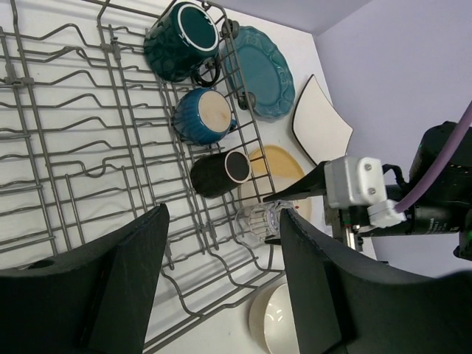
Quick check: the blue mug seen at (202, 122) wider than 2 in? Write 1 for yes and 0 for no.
1
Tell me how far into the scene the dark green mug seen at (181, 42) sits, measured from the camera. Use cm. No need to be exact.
It's 39 cm away.
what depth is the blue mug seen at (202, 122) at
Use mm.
Roughly 407 mm.
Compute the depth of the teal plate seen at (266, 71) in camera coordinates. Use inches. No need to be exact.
The teal plate seen at (266, 71) sits about 25 in away.
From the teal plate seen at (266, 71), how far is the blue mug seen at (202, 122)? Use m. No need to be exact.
Roughly 0.30 m in a straight line.
